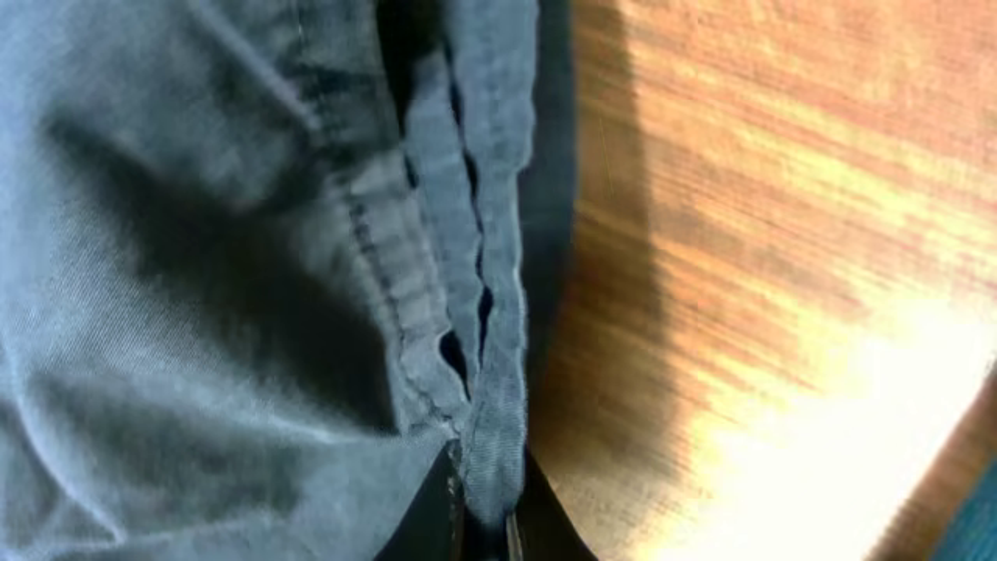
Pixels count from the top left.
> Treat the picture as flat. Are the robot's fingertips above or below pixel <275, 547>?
The robot's fingertips appear above pixel <275, 547> in the picture.
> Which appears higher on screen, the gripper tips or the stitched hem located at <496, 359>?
The stitched hem located at <496, 359> is higher in the picture.
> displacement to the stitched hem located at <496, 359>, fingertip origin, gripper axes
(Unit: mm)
Shift 1 mm to the right, 20 mm up and 5 mm forward.
